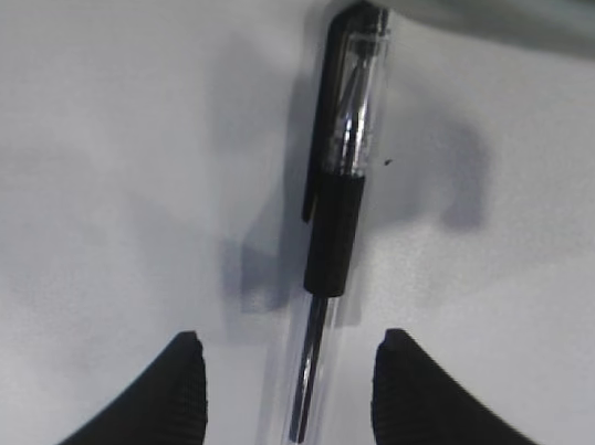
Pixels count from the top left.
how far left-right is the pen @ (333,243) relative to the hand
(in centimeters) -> 1.2cm to the right
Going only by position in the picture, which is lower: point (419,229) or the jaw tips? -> the jaw tips
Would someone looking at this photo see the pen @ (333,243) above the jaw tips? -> yes
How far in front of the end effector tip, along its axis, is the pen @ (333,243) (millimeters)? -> 19mm
